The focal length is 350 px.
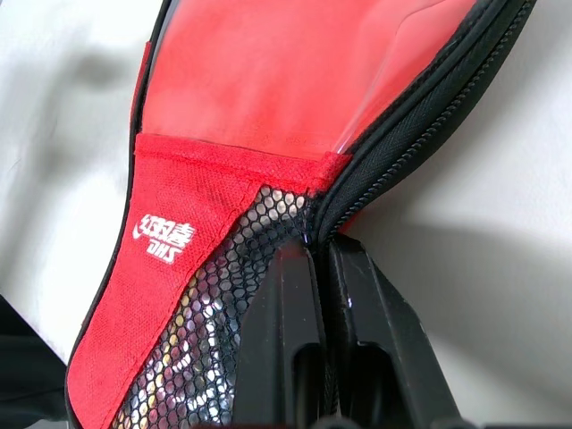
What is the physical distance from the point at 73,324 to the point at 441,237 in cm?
20.0

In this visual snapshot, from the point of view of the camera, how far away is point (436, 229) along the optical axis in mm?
101

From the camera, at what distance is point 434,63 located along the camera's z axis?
0.074 m

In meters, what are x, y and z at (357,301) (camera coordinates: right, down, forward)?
(0.015, 0.017, 0.068)

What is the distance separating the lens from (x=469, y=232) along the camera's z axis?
0.318 ft

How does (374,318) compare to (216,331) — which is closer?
(374,318)

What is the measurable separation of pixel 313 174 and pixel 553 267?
0.064 metres

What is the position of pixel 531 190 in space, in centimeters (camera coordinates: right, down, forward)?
(6.6, -0.6, 9.2)

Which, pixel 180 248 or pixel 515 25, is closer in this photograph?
pixel 515 25

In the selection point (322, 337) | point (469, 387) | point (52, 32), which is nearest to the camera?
point (322, 337)

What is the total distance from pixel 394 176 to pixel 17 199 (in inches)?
12.43

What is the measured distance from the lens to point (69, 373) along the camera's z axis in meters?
0.154

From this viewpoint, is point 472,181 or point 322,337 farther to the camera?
point 472,181

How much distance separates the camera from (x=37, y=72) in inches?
12.61

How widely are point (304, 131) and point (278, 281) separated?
49 mm

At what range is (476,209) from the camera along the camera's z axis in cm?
9.7

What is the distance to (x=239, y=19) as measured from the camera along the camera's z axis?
14.1 cm

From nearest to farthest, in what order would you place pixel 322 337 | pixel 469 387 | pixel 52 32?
pixel 322 337 → pixel 469 387 → pixel 52 32

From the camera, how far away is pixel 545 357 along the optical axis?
84 mm

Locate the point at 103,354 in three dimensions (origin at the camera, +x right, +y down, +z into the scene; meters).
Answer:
(-0.066, 0.052, 0.130)

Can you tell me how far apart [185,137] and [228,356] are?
8.2 cm

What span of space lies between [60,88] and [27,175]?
0.251ft

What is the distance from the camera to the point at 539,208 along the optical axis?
90 mm
